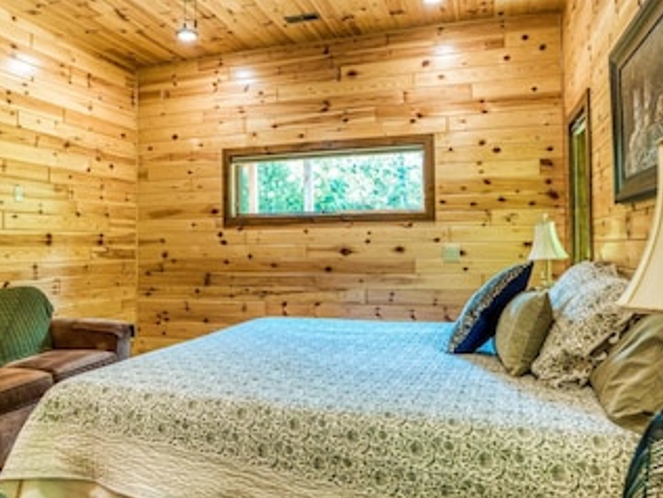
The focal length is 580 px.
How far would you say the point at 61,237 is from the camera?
4.31 metres

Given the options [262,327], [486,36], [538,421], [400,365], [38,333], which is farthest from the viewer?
[486,36]

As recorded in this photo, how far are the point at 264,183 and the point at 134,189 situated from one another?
4.01 ft

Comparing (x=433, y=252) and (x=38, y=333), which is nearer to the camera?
(x=38, y=333)

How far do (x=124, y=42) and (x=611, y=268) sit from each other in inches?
156

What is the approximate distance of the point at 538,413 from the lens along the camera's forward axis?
1620mm

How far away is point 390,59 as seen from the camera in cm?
457

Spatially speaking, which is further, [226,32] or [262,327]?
[226,32]

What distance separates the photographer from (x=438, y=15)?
14.2 ft

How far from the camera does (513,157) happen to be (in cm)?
435

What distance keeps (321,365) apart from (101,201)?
328cm

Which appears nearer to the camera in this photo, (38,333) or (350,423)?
(350,423)

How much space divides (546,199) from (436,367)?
2.55 meters

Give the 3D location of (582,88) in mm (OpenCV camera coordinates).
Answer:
(1459, -943, 3521)

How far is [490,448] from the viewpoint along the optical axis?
1.50 metres

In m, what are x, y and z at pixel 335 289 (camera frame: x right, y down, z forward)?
(0.02, 0.32, 4.65)

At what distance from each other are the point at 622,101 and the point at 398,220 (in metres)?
2.19

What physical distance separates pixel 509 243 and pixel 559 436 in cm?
301

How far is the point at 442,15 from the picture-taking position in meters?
4.32

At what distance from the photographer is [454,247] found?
4.43 meters

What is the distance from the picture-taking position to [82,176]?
4.52m

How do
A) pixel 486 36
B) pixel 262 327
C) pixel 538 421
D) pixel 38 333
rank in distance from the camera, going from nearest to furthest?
pixel 538 421
pixel 262 327
pixel 38 333
pixel 486 36

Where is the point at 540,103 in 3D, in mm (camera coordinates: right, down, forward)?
(1496, -1056, 4315)
